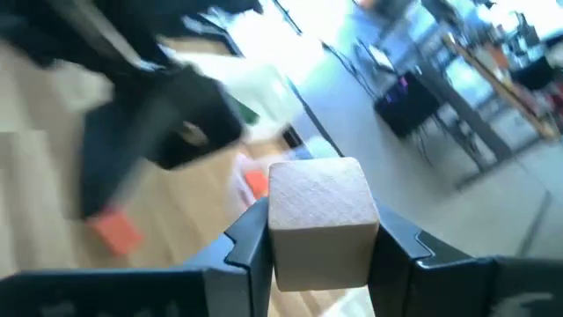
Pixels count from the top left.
Tell me how long the pale wood block at (323, 220) is, end to end. (in cm) Roughly is fine. Just the number.
4

I need the width of the pale wood block at (323, 220). (in cm) Roughly is fine. Just the number.
3

